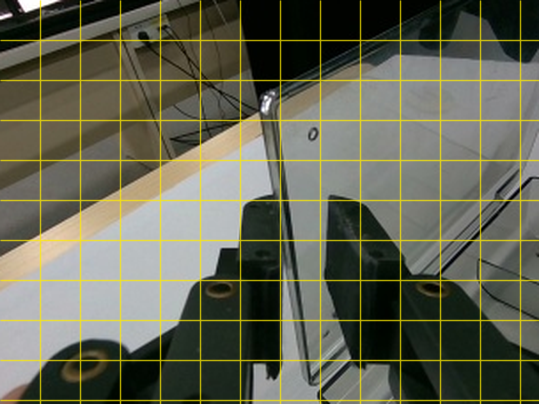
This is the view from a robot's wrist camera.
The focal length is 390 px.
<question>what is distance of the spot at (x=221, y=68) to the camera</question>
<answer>The camera sees the spot at (x=221, y=68) at a depth of 1803 mm.</answer>
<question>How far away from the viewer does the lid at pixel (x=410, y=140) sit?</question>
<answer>From where the picture was taken, the lid at pixel (x=410, y=140) is about 131 mm away.</answer>
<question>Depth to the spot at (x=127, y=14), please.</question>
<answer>The spot at (x=127, y=14) has a depth from the camera of 1406 mm.</answer>
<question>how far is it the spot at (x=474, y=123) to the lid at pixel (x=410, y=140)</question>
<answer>The vector from the spot at (x=474, y=123) to the lid at pixel (x=410, y=140) has a length of 56 mm.</answer>
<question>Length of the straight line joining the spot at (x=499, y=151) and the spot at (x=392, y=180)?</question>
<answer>The estimated distance from the spot at (x=392, y=180) to the spot at (x=499, y=151) is 103 mm.</answer>
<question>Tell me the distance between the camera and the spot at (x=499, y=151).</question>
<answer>From the lens, the spot at (x=499, y=151) is about 200 mm away.</answer>
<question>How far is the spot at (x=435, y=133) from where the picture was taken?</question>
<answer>From where the picture was taken, the spot at (x=435, y=133) is about 144 mm away.</answer>
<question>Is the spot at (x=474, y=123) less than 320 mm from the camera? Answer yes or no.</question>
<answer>yes</answer>
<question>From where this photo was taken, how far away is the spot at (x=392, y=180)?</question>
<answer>Seen from the camera, the spot at (x=392, y=180) lies at a depth of 134 mm.</answer>
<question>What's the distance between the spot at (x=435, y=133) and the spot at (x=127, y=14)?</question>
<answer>The spot at (x=435, y=133) and the spot at (x=127, y=14) are 1541 mm apart.</answer>
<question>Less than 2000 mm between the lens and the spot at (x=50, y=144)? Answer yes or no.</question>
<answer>yes</answer>
